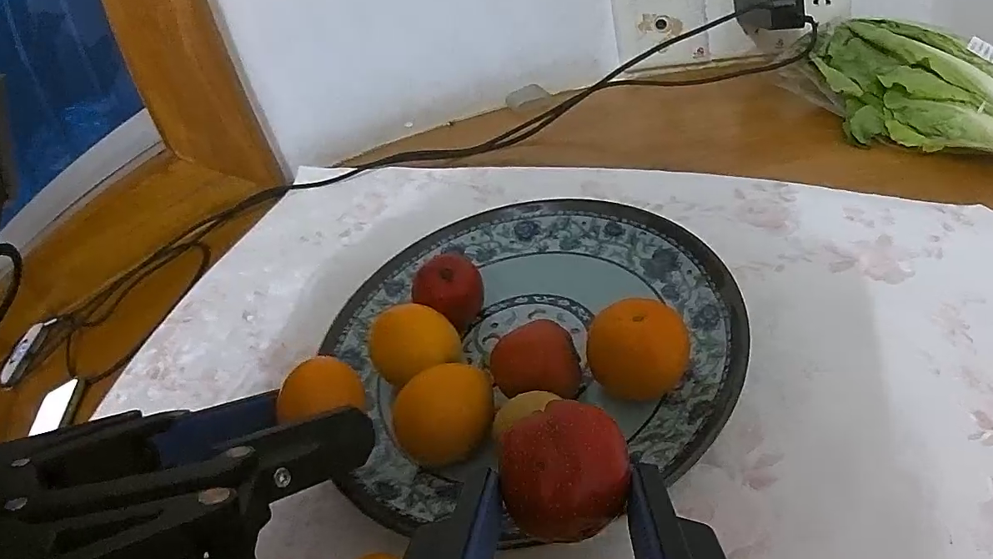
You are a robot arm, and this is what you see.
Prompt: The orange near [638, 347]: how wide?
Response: 3.4 cm.

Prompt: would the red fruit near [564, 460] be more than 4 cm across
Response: No.

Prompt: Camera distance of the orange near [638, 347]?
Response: 16.2 cm.

